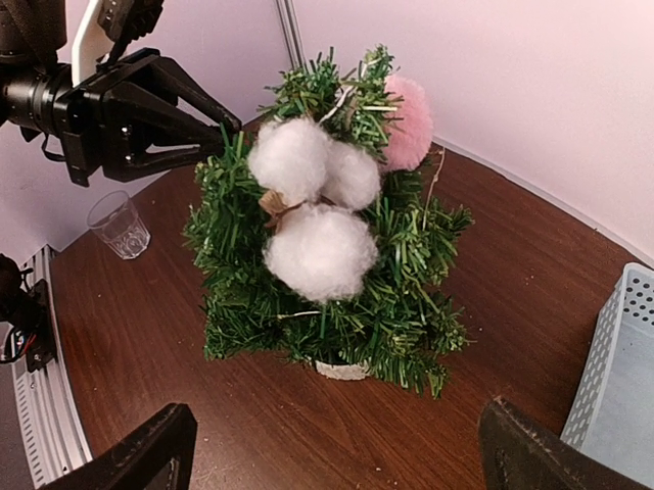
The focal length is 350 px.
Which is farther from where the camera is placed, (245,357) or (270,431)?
(245,357)

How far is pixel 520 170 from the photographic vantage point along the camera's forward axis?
0.498 m

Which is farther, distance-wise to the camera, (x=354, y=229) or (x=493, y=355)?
(x=493, y=355)

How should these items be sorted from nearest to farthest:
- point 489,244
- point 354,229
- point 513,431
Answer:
1. point 513,431
2. point 354,229
3. point 489,244

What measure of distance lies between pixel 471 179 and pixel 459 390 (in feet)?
1.063

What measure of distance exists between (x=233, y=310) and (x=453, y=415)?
0.233m

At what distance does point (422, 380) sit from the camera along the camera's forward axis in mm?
205

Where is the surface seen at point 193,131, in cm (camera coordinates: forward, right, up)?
(18.2, -7.9, 6.4)

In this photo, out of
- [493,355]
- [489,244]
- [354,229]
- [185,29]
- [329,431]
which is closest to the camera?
[354,229]

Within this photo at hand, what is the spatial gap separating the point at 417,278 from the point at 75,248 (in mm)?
681

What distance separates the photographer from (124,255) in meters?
0.502

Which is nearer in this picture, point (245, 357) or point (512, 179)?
point (245, 357)

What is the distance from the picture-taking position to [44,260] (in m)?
0.551

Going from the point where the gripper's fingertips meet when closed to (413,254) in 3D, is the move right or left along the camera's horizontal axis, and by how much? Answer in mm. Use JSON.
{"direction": "right", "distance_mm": 34}

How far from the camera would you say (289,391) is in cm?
33.9

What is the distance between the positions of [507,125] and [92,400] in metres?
0.718

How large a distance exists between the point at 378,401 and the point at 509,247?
25.6cm

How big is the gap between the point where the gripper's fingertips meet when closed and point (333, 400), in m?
0.257

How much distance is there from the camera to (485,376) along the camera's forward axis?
31.5 cm

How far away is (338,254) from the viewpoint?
0.440 feet

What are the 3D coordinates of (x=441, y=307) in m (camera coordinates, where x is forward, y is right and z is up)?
(0.197, 0.065, -0.039)

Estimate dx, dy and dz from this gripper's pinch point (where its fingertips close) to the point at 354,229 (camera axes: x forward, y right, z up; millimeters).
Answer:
(46, 7, 60)

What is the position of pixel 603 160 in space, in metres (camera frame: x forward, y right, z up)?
(0.366, 0.373, 0.113)

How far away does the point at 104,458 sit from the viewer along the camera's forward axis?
0.188 feet

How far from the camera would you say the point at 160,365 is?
37.7cm

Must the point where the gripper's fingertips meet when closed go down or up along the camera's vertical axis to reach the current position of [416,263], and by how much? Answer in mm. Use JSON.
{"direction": "up", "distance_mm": 45}

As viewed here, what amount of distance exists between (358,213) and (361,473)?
0.257 m
